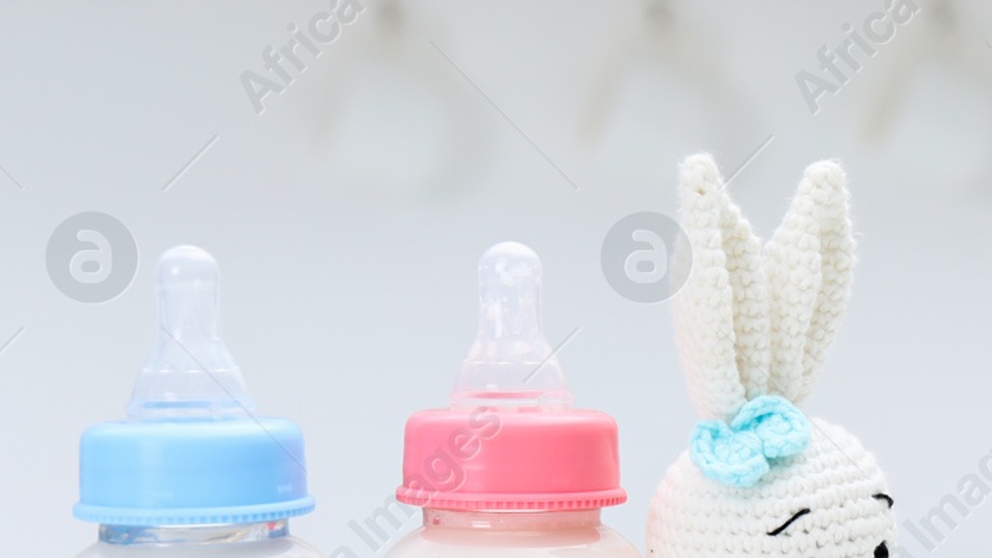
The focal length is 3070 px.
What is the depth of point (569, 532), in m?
0.61
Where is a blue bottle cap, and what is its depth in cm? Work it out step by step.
Pixel: (189, 428)
Opposite edges: (185, 247), (193, 525)
Size in pixels = √((193 − 185)² + (525 − 247)²) = 278 px
Actual size ≈ 5.3 cm
Depth = focal length × actual size / size in pixels = 3070 × 5.3 / 278 = 58.5 cm
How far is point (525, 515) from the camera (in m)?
0.60
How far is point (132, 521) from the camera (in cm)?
57.9
